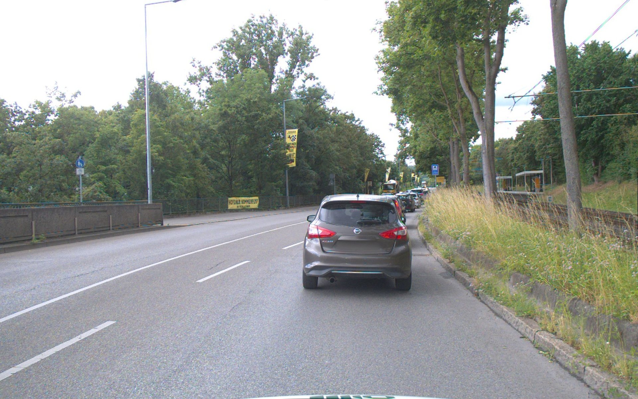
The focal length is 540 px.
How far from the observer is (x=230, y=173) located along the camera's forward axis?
49.9m

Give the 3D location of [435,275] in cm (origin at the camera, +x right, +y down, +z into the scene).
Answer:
(216, 146, 1044)

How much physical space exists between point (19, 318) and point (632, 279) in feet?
22.6

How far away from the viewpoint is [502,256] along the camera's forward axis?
9.14m

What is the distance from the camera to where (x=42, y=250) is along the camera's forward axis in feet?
47.2

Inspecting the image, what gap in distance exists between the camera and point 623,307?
16.9 feet

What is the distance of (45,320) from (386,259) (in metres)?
4.61

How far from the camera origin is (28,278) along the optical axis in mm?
9658

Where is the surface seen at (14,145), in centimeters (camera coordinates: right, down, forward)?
(-1872, -294, 3245)

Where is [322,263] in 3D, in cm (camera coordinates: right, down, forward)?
(-3, 97, 814)

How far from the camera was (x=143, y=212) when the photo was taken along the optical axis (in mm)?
22046

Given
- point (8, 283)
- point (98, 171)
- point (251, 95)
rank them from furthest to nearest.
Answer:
point (251, 95), point (98, 171), point (8, 283)

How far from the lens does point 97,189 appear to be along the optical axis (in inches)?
1185

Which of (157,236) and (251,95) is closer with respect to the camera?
(157,236)

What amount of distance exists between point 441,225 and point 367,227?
907 cm

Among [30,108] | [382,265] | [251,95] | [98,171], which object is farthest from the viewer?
[251,95]

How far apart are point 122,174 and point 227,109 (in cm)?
1354

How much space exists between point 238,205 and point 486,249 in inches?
1445

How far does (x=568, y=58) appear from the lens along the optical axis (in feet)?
30.9

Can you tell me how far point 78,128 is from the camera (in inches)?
1382

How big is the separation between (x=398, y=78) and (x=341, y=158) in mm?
48992

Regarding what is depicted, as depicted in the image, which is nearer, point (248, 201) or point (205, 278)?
point (205, 278)

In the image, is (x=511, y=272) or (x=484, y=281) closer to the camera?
(x=511, y=272)
